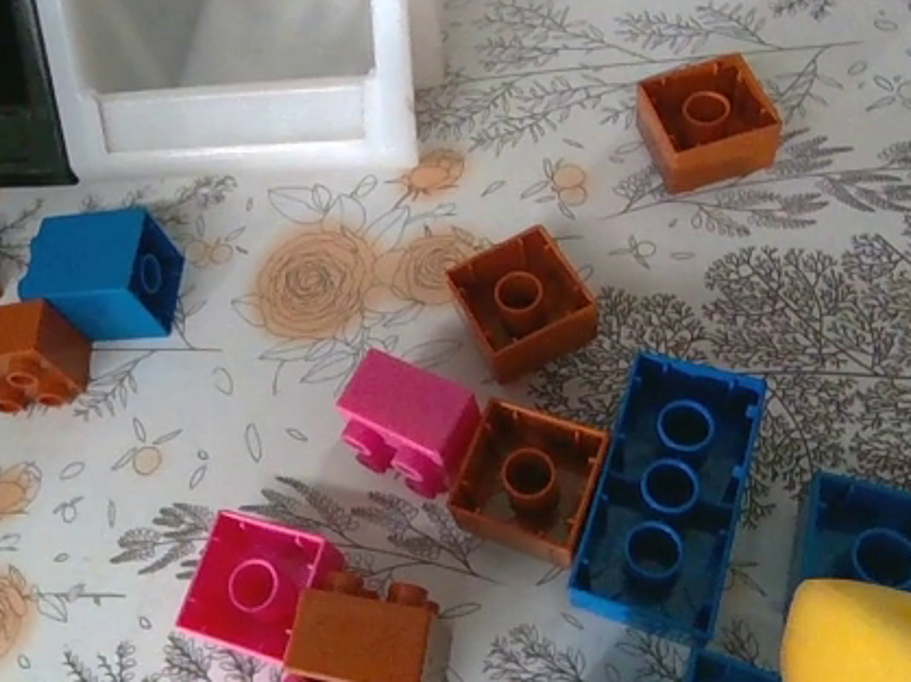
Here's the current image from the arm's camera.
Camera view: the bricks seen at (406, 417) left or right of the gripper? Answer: right
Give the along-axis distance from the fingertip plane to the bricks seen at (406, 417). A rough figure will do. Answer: around 4 inches
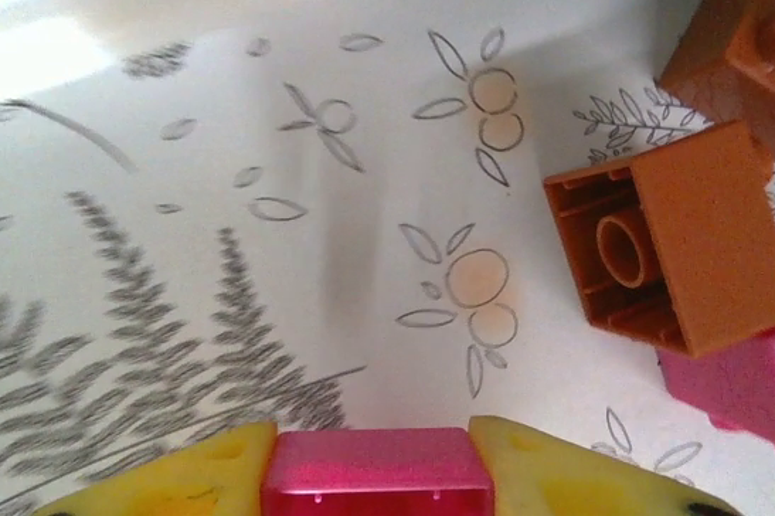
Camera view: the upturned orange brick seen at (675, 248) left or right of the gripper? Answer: right
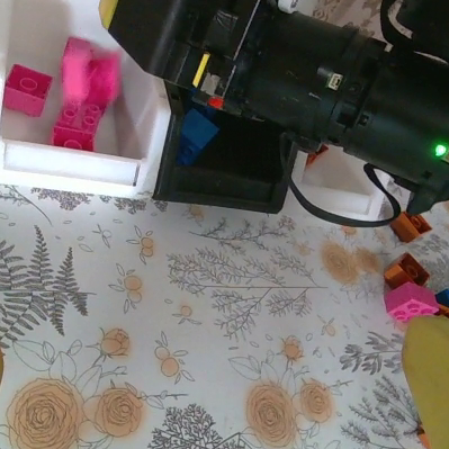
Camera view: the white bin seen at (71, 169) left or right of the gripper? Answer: left
